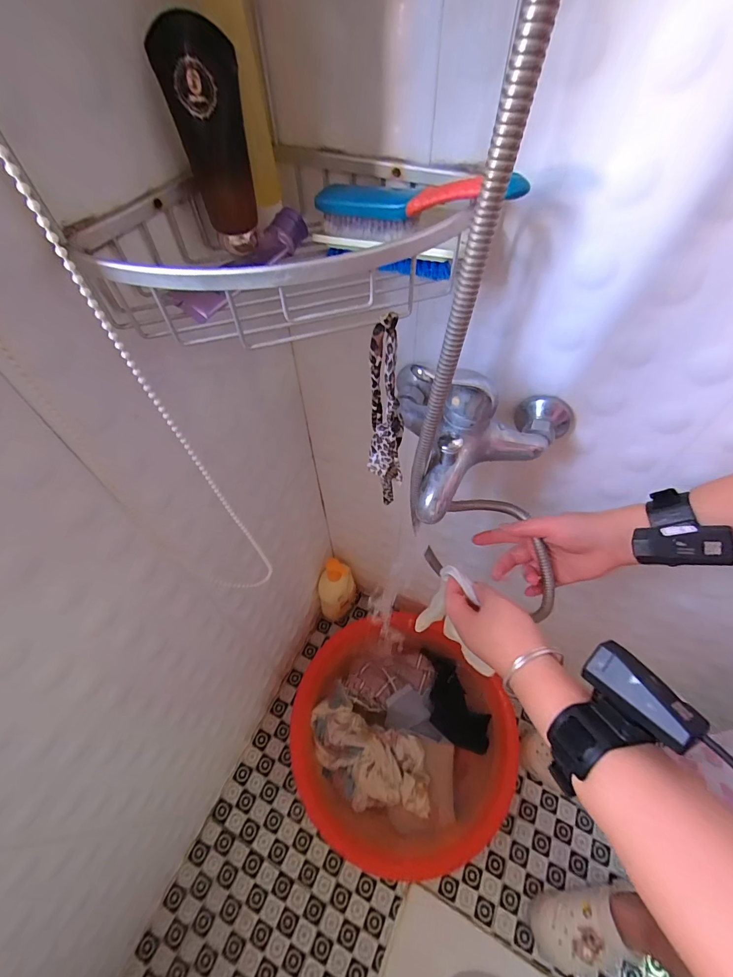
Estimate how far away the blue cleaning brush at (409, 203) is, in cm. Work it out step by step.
Opposite edges: (314, 205), (529, 191)
Real size across the view ≈ 15.9 cm
Apparent size = √((529 − 314)² + (205 − 191)²) = 215 px
Focal length ≈ 390 px
Distance = focal length × real size / apparent size = 390 × 15.9 / 215 = 28.8 cm
